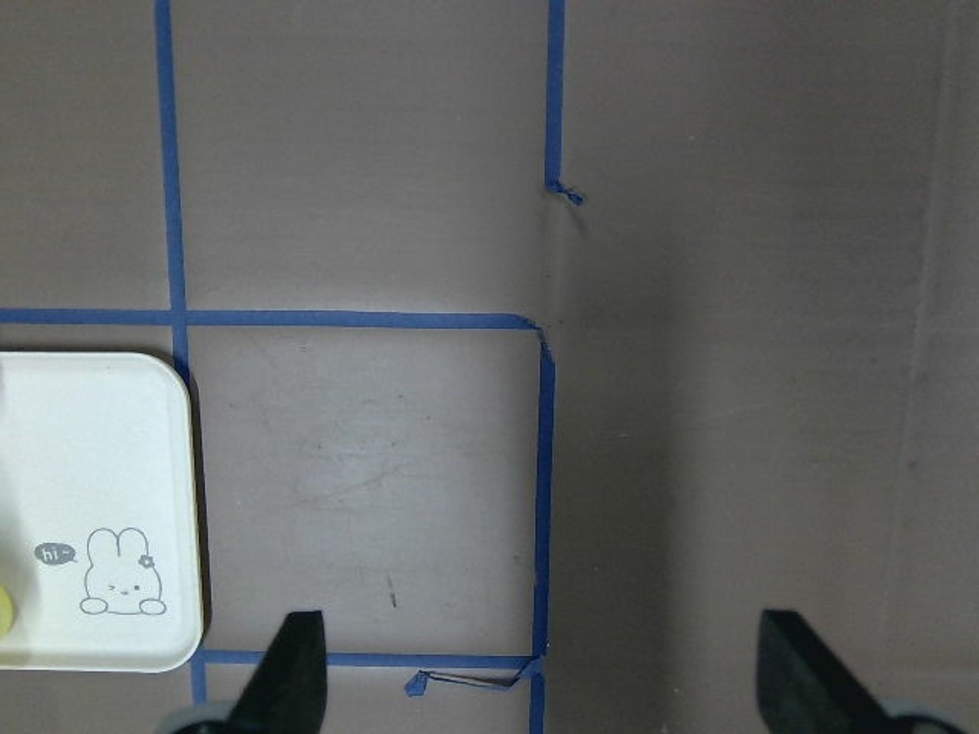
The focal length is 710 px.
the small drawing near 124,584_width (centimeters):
4.8
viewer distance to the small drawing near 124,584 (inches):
19.2
